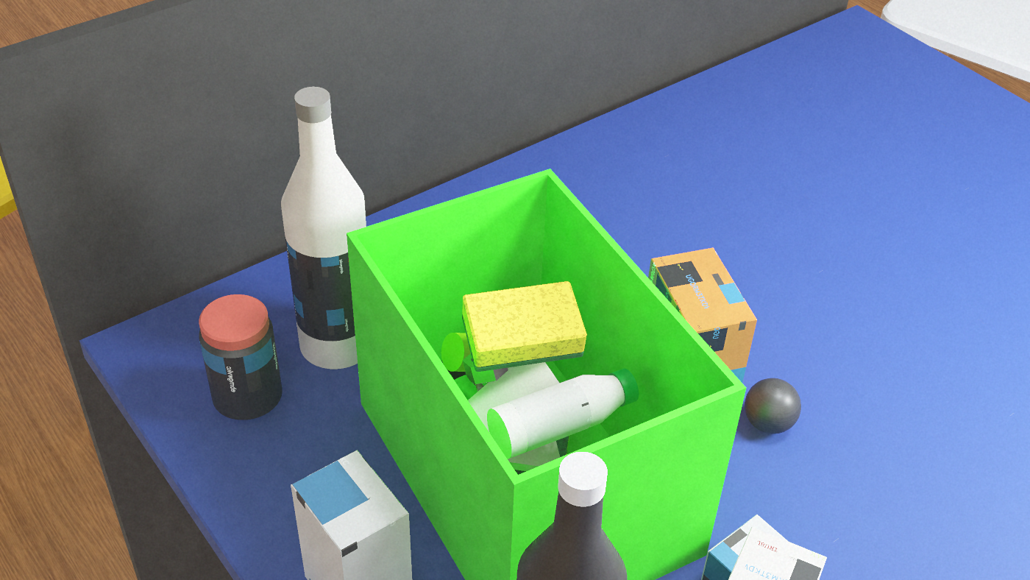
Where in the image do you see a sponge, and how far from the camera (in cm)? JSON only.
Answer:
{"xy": [523, 326], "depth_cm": 102.9}

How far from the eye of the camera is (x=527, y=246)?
1159 mm

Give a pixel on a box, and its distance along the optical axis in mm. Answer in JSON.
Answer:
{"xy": [351, 524], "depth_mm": 937}

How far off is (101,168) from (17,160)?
8.3 cm

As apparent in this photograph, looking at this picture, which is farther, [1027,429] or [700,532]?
[1027,429]

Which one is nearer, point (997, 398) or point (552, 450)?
point (552, 450)

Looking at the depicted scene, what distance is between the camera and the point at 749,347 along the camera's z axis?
107.3 centimetres

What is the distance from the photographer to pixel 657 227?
140.1 centimetres

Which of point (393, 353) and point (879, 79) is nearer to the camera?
point (393, 353)

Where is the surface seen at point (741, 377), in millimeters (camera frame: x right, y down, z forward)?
(203, 78, 1098)

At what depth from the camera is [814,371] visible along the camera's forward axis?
1245mm

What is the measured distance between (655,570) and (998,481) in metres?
0.354

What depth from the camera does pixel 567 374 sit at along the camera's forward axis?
1.216 meters

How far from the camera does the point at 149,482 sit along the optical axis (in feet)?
4.832

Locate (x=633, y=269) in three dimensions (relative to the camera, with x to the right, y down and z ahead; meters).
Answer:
(0.098, -0.017, 1.022)

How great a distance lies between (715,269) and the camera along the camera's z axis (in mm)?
1094

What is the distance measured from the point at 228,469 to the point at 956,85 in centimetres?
108.0

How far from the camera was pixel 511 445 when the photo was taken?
3.224 feet

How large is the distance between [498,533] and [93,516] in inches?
42.96
